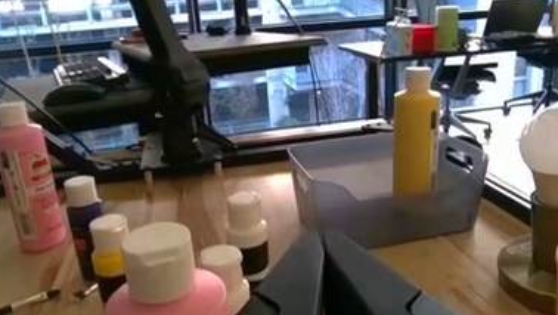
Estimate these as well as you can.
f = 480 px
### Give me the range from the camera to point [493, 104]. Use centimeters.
I'd estimate 351.8 centimeters.

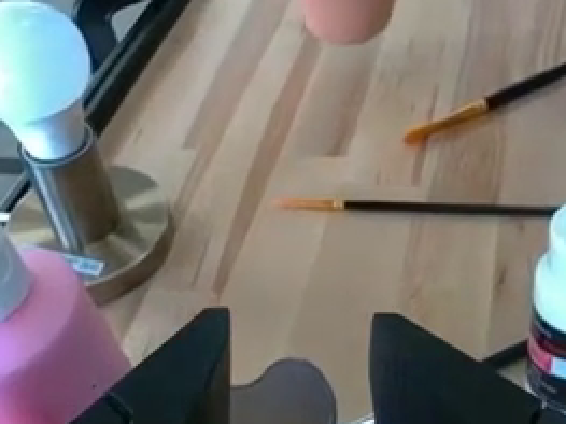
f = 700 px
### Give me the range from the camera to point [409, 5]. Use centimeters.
I'd estimate 54.6 centimeters.

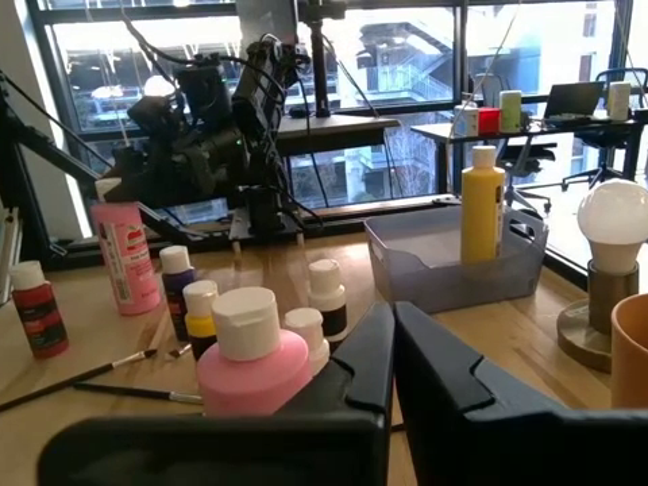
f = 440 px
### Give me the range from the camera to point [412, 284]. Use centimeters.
I'd estimate 47.2 centimeters.

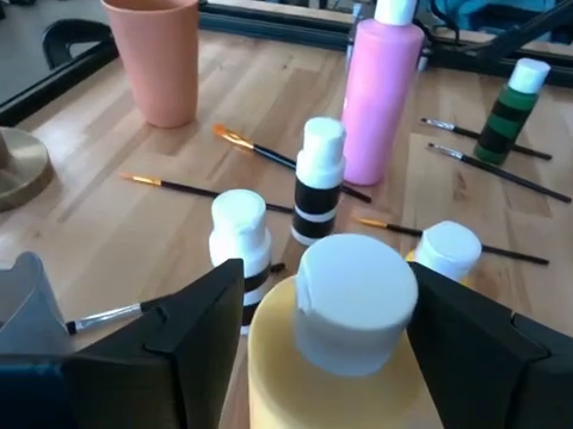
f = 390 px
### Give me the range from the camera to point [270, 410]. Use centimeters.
I'd estimate 9.2 centimeters.

